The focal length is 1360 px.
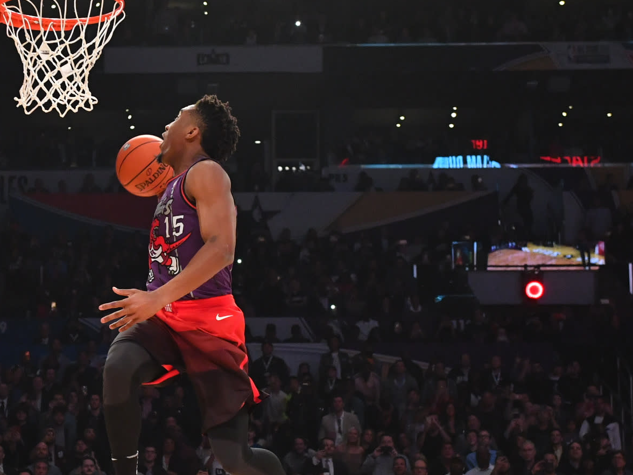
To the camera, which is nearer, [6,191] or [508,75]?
[6,191]

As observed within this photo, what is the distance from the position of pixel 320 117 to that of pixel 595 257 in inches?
358

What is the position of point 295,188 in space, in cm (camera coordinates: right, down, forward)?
(-41, -94, 2616)

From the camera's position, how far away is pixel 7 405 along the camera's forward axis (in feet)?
61.5

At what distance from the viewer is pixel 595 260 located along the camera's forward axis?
23.9m

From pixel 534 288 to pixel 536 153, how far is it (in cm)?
778

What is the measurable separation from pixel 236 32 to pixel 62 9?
2196cm

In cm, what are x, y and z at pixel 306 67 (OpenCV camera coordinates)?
(-23, -359, 2905)

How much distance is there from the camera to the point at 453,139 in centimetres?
3193

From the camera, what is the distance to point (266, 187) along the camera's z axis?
86.1 feet

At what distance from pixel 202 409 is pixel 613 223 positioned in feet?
66.0

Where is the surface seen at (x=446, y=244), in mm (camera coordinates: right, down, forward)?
(2249, 126, 24038)

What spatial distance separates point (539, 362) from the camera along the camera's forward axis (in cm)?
2110

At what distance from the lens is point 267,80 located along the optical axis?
30657mm

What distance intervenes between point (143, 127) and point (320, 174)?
636 cm

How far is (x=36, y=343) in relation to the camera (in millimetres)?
20742

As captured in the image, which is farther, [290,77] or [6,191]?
[290,77]

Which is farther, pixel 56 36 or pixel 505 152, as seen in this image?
pixel 505 152

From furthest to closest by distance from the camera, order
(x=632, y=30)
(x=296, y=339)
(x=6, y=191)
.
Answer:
(x=632, y=30) → (x=6, y=191) → (x=296, y=339)

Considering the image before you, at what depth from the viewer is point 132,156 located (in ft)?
21.3

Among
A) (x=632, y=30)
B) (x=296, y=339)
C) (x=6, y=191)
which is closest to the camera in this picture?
(x=296, y=339)

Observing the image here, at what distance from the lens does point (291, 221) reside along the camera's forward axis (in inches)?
1010

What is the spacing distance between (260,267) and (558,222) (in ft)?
19.5
